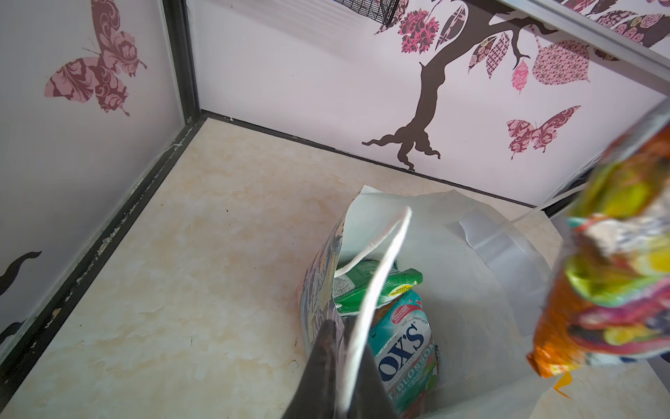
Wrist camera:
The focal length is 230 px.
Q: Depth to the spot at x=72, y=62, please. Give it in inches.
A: That's 12 in.
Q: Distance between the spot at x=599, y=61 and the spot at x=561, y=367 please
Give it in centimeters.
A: About 75 cm.
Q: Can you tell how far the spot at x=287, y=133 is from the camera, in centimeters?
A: Roughly 66 cm from the viewpoint.
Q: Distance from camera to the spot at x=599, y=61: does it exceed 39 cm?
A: yep
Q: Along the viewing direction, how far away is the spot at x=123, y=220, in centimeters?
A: Roughly 42 cm from the viewpoint.
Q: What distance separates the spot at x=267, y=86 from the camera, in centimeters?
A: Around 58 cm.
